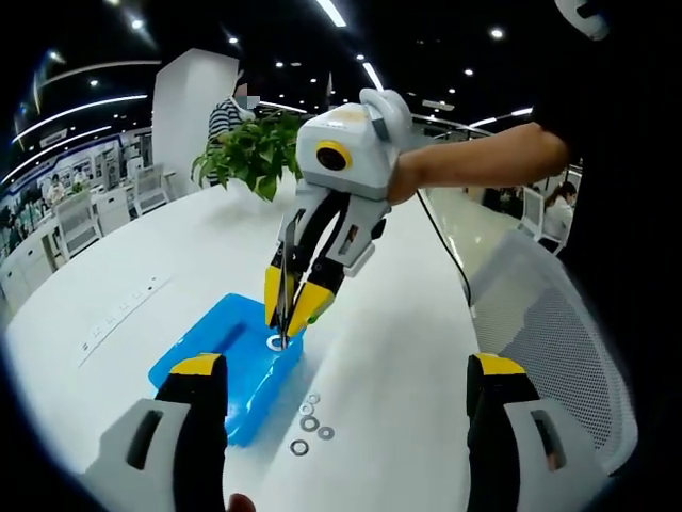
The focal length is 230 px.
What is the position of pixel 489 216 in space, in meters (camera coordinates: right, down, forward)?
(2.924, -0.839, 3.858)

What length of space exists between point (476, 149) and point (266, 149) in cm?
51.7

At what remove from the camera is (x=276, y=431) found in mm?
170

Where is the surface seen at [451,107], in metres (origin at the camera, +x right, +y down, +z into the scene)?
(2.558, -3.637, 4.132)

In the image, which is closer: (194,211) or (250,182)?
(250,182)

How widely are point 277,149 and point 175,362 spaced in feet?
1.95

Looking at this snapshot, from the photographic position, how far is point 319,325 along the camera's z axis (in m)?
0.31

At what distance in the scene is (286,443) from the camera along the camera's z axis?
0.525 feet

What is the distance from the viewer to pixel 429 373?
0.24 metres

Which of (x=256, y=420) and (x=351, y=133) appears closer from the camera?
(x=351, y=133)

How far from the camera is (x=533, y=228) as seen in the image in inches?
62.42

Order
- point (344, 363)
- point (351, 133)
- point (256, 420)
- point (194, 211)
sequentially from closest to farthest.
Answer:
point (351, 133)
point (256, 420)
point (344, 363)
point (194, 211)

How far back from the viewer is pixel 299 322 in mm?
161

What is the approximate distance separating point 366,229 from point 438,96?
556.6 centimetres

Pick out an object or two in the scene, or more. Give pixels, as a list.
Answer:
- washer [276, 342]

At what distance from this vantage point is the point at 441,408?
7.88 inches

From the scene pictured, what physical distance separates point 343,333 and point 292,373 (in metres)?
0.10

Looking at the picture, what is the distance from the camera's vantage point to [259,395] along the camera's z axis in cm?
16.6
